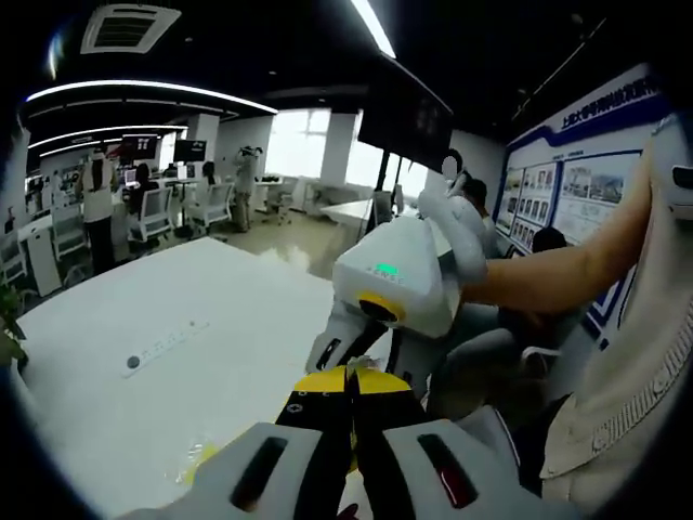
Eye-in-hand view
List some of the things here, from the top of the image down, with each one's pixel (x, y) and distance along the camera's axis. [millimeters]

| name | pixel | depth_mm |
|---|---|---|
| black wall-mounted screen | [401, 116] | 705 |
| black wall-mounted screen | [187, 151] | 2545 |
| white desk | [258, 200] | 4341 |
| white desk | [177, 206] | 3130 |
| white office chair | [211, 207] | 2531 |
| white desk | [355, 215] | 2252 |

